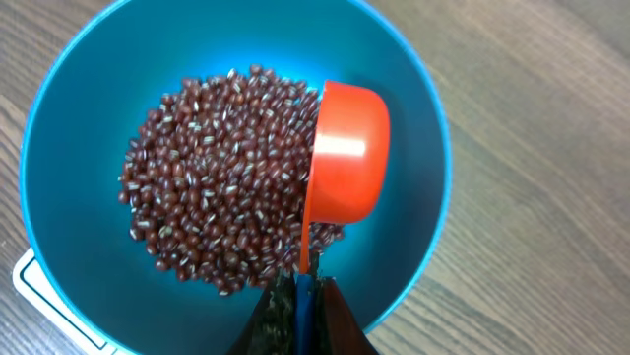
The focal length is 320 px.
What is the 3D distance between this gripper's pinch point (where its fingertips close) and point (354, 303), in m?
0.053

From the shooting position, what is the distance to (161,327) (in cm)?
12.9

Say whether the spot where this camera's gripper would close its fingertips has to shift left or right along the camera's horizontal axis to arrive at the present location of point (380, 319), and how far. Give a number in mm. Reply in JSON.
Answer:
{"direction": "right", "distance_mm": 26}

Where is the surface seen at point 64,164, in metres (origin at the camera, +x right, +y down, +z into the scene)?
(-0.105, -0.005, 0.134)

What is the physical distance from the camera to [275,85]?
0.189m

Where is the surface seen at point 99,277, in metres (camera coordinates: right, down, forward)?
(-0.087, 0.042, 0.130)

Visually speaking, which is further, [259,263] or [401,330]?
[401,330]

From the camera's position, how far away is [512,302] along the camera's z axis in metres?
0.229

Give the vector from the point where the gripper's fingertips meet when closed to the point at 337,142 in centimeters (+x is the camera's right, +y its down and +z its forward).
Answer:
(1.0, -4.8, 3.2)

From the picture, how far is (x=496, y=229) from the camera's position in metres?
0.238

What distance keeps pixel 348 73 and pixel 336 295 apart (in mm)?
130

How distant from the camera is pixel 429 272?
0.228 m

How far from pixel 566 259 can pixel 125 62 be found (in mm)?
317

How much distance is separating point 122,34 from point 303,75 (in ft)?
0.308

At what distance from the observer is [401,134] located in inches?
6.32

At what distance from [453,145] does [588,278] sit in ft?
0.462

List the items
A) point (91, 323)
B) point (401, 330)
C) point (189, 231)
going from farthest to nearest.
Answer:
point (401, 330) → point (189, 231) → point (91, 323)

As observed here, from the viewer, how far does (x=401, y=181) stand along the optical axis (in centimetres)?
16.1

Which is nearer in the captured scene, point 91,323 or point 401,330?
point 91,323

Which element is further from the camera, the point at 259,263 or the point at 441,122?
the point at 259,263

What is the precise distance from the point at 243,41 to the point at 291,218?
0.102m

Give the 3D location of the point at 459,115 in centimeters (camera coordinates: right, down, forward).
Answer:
(11.6, -4.8, 25.2)

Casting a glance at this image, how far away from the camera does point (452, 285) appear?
22.7 centimetres

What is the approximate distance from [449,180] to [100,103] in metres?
0.160

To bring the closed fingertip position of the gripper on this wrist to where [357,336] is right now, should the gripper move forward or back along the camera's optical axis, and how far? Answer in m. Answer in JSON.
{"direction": "back", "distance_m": 0.035}

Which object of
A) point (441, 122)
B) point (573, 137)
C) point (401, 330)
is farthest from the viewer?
point (573, 137)

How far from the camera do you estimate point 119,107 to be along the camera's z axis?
0.160 meters
